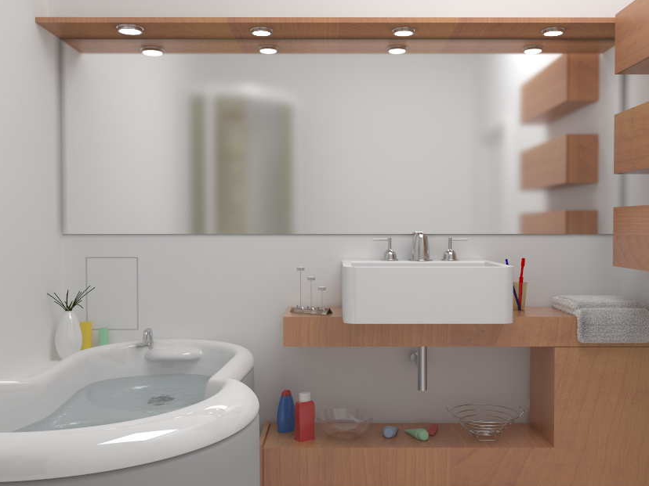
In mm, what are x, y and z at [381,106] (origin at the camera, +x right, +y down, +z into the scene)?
(259, -620, 3158)

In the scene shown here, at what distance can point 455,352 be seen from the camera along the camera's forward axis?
3191 millimetres

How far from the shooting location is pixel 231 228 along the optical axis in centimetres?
318

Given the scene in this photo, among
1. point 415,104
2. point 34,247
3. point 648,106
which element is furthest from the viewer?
point 415,104

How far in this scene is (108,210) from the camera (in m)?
3.19

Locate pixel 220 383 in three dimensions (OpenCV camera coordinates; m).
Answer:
(-0.31, 0.42, 2.09)

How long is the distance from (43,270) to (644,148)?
97.4 inches

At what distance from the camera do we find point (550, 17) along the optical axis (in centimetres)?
288

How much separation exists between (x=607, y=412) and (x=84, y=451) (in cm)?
219

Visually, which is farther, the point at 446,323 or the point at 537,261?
the point at 537,261

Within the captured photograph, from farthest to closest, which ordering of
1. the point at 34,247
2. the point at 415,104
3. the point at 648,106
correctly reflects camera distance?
the point at 415,104 > the point at 34,247 > the point at 648,106

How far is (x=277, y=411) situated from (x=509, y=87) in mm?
1791

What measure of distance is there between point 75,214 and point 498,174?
194 cm

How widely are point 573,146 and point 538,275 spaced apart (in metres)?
0.61

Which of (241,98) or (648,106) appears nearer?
(648,106)

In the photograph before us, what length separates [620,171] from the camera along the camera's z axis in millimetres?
2788

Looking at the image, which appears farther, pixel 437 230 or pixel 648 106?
pixel 437 230

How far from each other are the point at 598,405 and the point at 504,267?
2.45 feet

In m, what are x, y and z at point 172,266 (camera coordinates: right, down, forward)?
(-0.70, 0.11, 3.20)

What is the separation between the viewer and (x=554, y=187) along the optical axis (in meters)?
3.16

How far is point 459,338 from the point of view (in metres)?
2.83

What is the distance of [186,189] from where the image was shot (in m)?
3.18

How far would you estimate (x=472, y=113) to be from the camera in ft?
10.3
